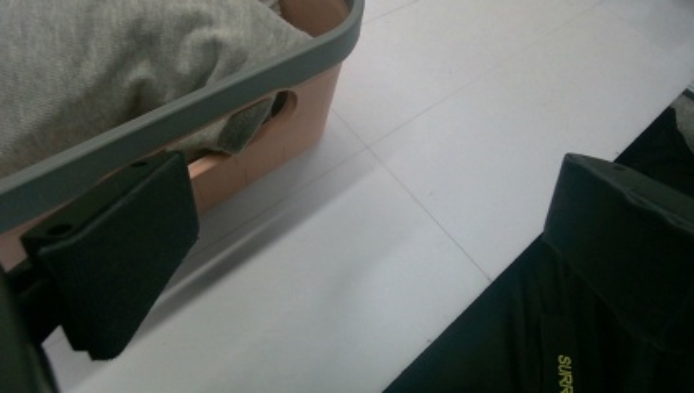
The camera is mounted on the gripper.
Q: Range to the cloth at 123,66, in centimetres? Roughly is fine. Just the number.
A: 12
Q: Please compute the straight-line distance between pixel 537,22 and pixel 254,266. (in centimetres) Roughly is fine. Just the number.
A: 32
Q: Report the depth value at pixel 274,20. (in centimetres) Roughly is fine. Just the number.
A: 15
